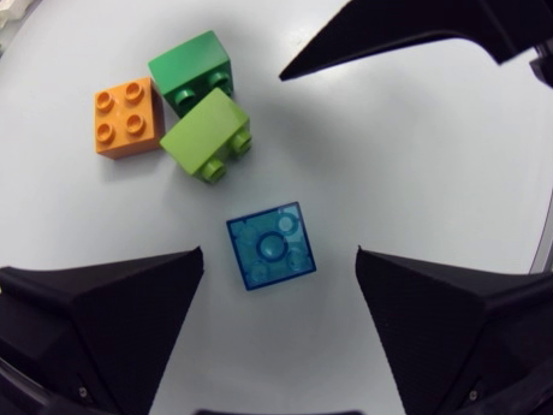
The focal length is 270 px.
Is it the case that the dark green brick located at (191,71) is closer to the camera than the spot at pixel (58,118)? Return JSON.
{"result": true}
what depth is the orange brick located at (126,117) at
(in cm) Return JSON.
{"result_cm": 10.6}
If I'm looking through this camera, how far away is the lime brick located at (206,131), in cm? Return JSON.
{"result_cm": 9.7}
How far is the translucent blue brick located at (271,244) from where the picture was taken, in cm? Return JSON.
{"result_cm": 11.3}
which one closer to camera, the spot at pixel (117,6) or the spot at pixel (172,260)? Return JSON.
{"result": "spot at pixel (172,260)"}
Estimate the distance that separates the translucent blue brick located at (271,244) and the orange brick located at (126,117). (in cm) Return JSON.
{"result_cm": 8.7}
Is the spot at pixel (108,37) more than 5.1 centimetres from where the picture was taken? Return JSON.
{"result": true}
